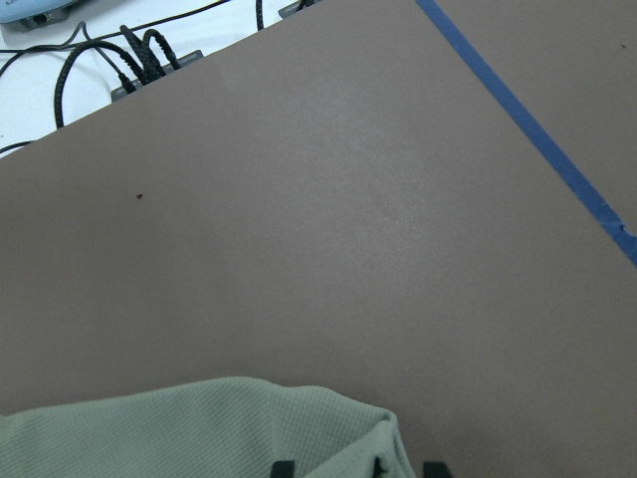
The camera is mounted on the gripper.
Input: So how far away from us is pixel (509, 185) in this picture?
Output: 243mm
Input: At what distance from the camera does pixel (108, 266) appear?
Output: 261mm
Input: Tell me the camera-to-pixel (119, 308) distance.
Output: 250mm
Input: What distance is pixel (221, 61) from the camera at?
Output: 308mm
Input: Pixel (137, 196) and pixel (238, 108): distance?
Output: 83mm
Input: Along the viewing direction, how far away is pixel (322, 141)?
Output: 271mm
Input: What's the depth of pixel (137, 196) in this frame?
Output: 278mm
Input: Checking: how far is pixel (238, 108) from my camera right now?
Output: 291mm
